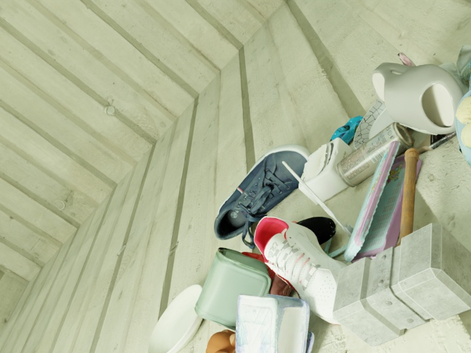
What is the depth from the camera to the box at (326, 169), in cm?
113.1
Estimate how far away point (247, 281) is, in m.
1.085
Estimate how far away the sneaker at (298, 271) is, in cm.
88.9
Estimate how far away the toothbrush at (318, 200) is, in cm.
89.1
